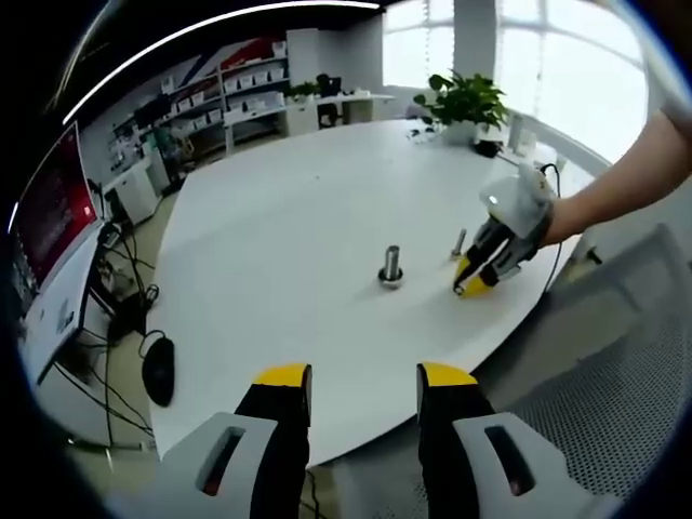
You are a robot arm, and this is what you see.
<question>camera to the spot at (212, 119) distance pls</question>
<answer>3.588 m</answer>
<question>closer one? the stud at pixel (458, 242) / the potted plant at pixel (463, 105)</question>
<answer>The stud</answer>
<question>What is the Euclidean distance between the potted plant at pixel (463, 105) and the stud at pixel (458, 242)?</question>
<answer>0.743 m</answer>
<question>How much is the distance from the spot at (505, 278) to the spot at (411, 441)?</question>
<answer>0.232 m</answer>
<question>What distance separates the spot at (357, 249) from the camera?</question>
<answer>0.398 m</answer>
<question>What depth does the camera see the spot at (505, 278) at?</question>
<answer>0.260 m</answer>
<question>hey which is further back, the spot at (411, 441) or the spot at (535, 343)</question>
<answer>The spot at (535, 343)</answer>
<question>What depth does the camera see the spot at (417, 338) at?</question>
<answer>0.278 m</answer>
